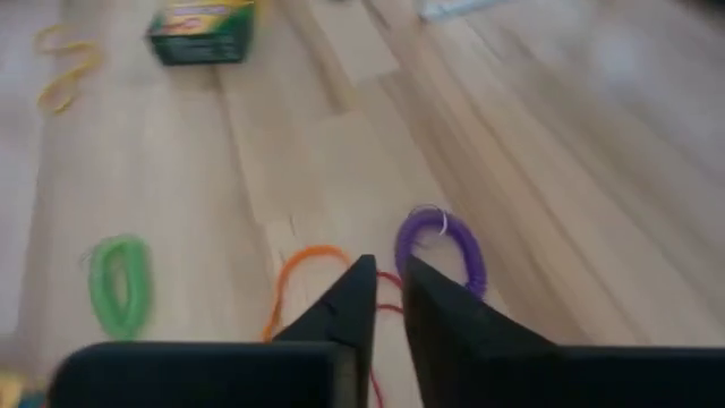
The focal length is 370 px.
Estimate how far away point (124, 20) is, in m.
0.35
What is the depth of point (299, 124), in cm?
26.1
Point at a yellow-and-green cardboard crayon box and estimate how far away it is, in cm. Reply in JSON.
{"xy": [199, 33], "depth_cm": 28.2}
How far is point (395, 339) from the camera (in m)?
0.18
